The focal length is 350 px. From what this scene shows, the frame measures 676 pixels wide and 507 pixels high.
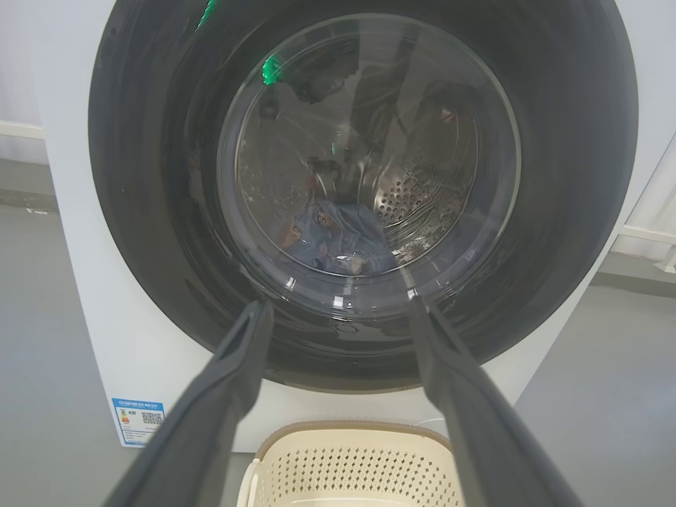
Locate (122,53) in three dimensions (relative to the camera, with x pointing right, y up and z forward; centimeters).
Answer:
(-15.4, 14.3, 24.2)

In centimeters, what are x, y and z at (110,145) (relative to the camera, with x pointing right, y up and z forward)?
(-17.9, 8.5, 27.2)

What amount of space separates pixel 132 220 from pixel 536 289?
39.6 centimetres

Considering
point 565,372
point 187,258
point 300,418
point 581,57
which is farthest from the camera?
point 565,372

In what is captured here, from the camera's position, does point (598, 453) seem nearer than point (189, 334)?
No

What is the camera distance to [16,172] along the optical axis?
3.443 feet

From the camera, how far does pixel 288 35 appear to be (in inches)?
10.72

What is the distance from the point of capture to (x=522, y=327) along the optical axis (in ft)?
1.22

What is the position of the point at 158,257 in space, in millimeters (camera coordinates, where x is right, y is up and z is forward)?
(-167, -4, 327)

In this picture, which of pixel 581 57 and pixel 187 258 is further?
pixel 187 258

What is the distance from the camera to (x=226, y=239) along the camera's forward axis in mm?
361

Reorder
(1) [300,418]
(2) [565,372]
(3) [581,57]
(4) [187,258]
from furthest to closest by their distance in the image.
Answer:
(2) [565,372], (1) [300,418], (4) [187,258], (3) [581,57]

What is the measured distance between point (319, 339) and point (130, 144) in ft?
0.85

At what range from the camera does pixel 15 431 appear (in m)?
0.54

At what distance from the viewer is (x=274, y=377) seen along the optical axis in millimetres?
404

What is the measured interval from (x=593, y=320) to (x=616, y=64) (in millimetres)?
1074

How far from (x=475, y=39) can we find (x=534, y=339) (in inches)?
14.39

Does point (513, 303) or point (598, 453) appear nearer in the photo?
point (513, 303)

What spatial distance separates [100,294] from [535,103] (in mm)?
471

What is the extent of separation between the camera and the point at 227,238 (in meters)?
0.36

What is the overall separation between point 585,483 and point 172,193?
0.79 metres

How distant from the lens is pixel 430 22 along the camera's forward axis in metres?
0.26

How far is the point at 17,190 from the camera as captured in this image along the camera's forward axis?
39.12 inches
